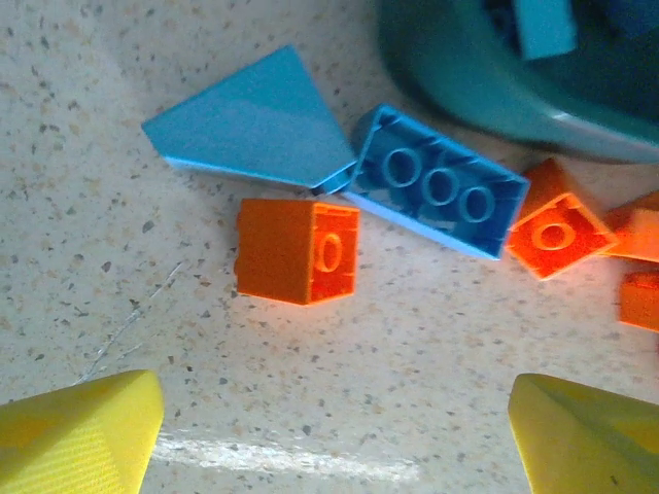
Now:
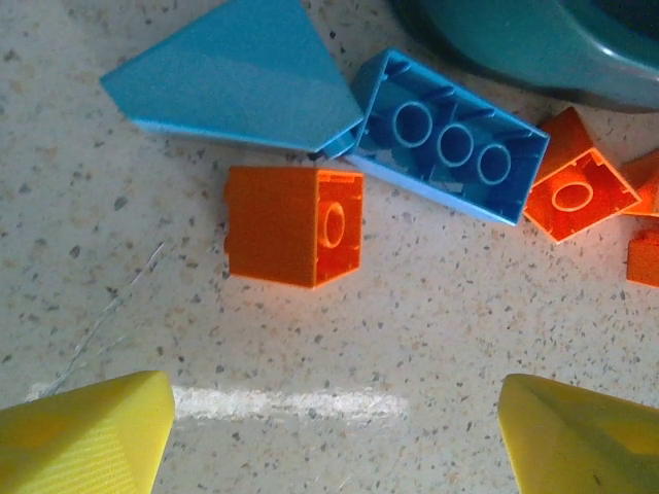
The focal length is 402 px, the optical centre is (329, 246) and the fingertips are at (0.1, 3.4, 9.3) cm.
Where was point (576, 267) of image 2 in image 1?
[565, 305]
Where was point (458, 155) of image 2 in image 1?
[444, 196]
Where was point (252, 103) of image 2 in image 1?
[262, 145]
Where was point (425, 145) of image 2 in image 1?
[413, 186]
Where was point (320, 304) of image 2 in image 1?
[318, 325]
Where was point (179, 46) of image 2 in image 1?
[206, 100]
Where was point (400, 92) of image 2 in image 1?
[393, 140]
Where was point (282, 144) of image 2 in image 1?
[286, 180]
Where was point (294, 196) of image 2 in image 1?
[294, 224]
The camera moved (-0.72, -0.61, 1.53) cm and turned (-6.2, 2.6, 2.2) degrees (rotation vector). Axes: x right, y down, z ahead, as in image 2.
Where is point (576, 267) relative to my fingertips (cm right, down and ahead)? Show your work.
Same point in image 1: (565, 305)
Lens distortion: small
Without the rotation = (565, 305) rotated by (6.2, -2.6, -2.2) degrees = (540, 252)
Parallax in x = 540 − 576 = -36 px
Pixels from centre = 540 − 329 = 211 px
Depth = (focal length × move right − pixels from centre × move ahead) / parallax = (402 × (-0.72) − 211 × 1.53) / (-36) = (-289.44 − 322.83) / (-36) = -612.27 / (-36) = 17.0 cm
Right of the camera ≈ 10.6 cm
Down from the camera ≈ 0.9 cm
From the fingertips = (right, down, depth) − fingertips = (10.6, 0.9, 17.0) − (0.1, 3.4, 9.3) = (10.5, -2.5, 7.7) cm
Would closing now pinch that exact spot? no
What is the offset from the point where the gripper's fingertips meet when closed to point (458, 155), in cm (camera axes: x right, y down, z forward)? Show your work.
Same point in image 1: (444, 196)
Lens distortion: small
Without the rotation = (444, 196) rotated by (6.2, -2.6, -2.2) degrees = (424, 148)
Parallax in x = 424 − 458 = -34 px
Pixels from centre = 424 − 329 = 95 px
Depth = (focal length × move right − pixels from centre × move ahead) / parallax = (402 × (-0.72) − 95 × 1.53) / (-34) = (-289.44 − 145.35) / (-34) = -434.79 / (-34) = 12.8 cm
Right of the camera = (x − centre x) × depth / focal length = (458 − 329) × 12.8 / 402 = 4.1 cm
Down from the camera = (y − centre y) × depth / focal length = (155 − 246) × 12.8 / 402 = -2.9 cm
From the fingertips = (right, down, depth) − fingertips = (4.1, -2.9, 12.8) − (0.1, 3.4, 9.3) = (4.0, -6.3, 3.5) cm
Would closing now pinch that exact spot? no
